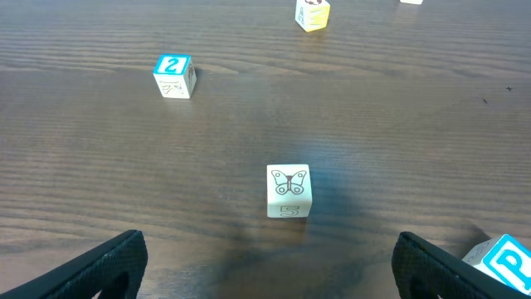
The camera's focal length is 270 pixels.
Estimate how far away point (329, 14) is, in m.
0.362
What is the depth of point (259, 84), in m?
0.286
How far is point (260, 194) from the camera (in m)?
0.215
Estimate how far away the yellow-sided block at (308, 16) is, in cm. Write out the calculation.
True span: about 4.1 cm
Endpoints: (295, 16), (328, 16)
Apparent span = 328 - 295 = 33 px
Distance from the camera = focal length * true span / apparent span = 270 * 4.1 / 33 = 33.5 cm
